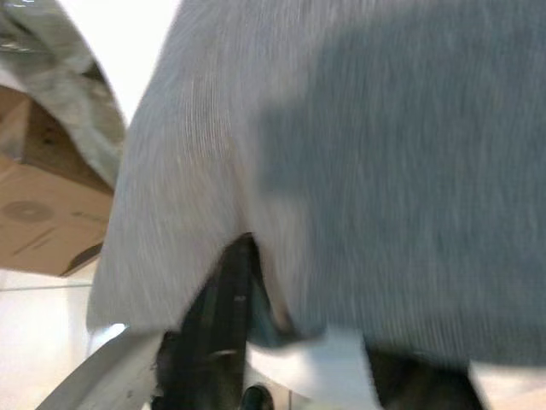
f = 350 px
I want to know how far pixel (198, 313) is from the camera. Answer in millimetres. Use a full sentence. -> In camera coordinates, pixel (198, 313) has a depth of 79mm.
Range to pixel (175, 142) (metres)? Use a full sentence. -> Pixel (175, 142) sits 0.119m from the camera.
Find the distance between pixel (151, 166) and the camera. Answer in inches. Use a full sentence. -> Along the camera's viewing axis, pixel (151, 166) is 4.9in out.
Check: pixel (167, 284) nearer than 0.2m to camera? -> yes
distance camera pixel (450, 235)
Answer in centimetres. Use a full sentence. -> The z-distance from the camera to pixel (450, 235) is 6.3cm.
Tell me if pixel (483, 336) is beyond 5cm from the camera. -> yes
